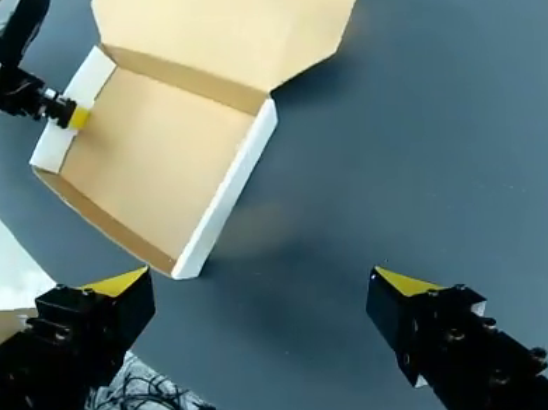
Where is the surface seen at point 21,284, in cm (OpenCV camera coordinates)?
(-125.7, 45.2, 104.6)

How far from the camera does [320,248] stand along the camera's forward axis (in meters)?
0.215

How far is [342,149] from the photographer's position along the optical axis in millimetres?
224

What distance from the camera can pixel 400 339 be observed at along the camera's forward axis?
0.285 ft

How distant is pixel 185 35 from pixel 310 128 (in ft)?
0.416

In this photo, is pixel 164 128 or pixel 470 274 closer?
pixel 470 274

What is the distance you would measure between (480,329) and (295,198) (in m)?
0.172

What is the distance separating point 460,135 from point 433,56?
0.270 feet

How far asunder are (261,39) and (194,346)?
0.784 feet

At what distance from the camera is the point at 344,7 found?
0.177m

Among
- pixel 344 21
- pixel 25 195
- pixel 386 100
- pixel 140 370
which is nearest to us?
pixel 344 21

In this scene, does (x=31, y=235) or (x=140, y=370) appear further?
(x=140, y=370)

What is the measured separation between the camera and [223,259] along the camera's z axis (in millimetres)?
221

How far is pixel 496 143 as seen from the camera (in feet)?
0.684

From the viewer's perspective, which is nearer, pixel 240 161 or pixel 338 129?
pixel 240 161

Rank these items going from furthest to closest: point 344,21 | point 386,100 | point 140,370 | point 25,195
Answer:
point 140,370 → point 25,195 → point 386,100 → point 344,21

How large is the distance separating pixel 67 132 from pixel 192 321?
0.731 feet

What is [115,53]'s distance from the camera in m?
0.236

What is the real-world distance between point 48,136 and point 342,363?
1.093ft

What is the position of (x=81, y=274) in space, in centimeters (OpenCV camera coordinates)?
(-17.9, 7.1, 23.1)

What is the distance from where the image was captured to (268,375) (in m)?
0.203

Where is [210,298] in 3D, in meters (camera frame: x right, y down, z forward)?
(-0.048, 0.073, 0.217)

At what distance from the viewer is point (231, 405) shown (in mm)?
201
